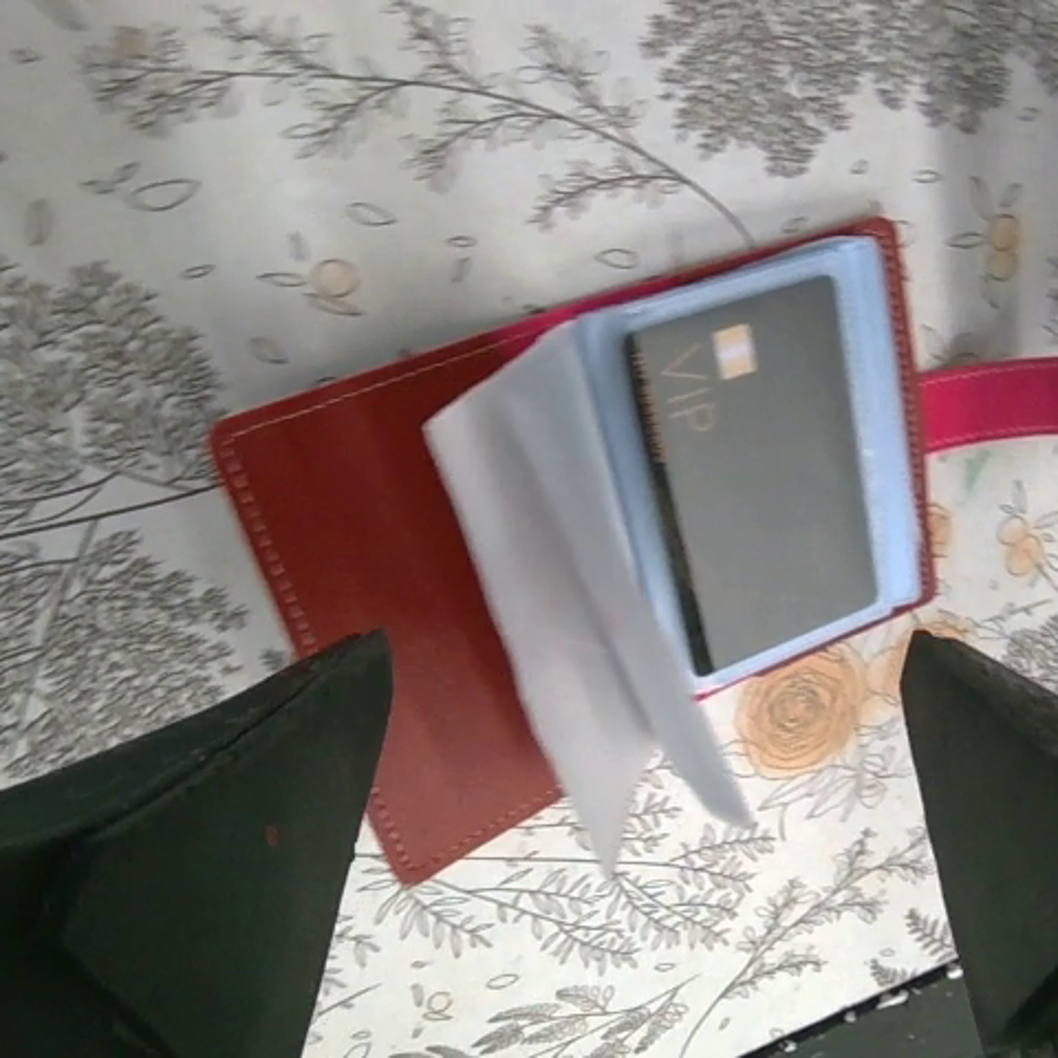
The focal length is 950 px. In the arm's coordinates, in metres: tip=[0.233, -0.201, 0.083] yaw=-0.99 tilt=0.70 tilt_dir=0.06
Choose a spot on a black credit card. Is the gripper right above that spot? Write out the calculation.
Black credit card: pixel (735, 369)
Spot straight below the gripper: (559, 568)
Offset right in the picture ≈ 0.046 m
Offset up in the picture ≈ 0.037 m
Picture right, in the arm's axes = (cos(yaw), sin(yaw)) = (cos(-0.99), sin(-0.99)) = (0.549, -0.836)
Picture up, in the arm's axes = (-sin(yaw), cos(yaw)) = (0.836, 0.549)
Move = offset right × picture right + offset up × picture up = 0.046 × (0.549, -0.836) + 0.037 × (0.836, 0.549) = (0.056, -0.018) m
New position = tip + move = (0.233, -0.201) + (0.056, -0.018) = (0.289, -0.219) m
Length of the move = √(0.056² + (-0.018)²) = 0.059 m
Lined up (within 0.02 m)? 0.059 ≥ 0.02, so no
